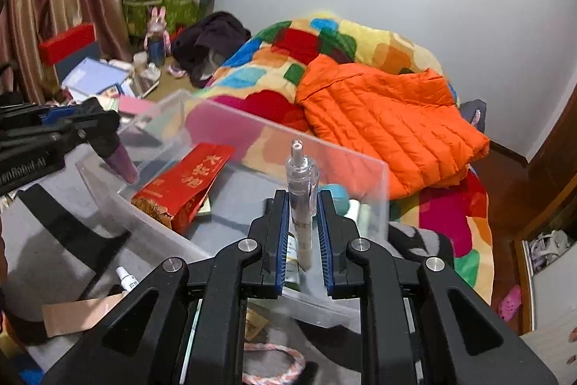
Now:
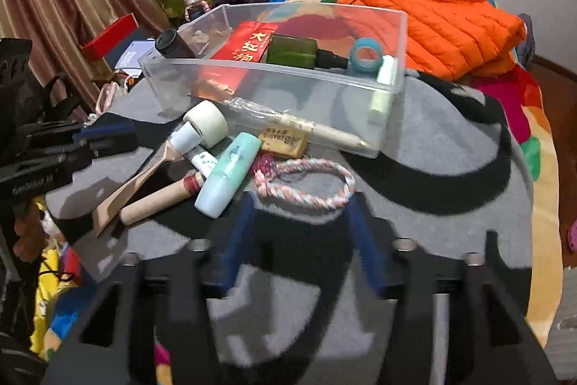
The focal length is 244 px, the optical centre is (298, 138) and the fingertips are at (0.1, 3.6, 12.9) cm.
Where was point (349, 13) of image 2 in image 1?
[318, 141]
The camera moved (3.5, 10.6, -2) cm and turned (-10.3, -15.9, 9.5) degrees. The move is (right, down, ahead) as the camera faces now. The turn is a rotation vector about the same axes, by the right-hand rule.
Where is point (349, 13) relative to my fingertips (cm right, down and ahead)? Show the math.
In image 1: (318, 141)
Lens distortion: too large to triangulate
Depth by eye ≈ 25.2 cm
Right of the camera ≈ 5.9 cm
Down from the camera ≈ -14.6 cm
Offset = (right, down, depth) - fingertips = (5.9, -14.6, 25.2) - (0.1, 3.6, 12.9) = (5.8, -18.2, 12.3) cm
If I closed now, would that point be between the fingertips? no
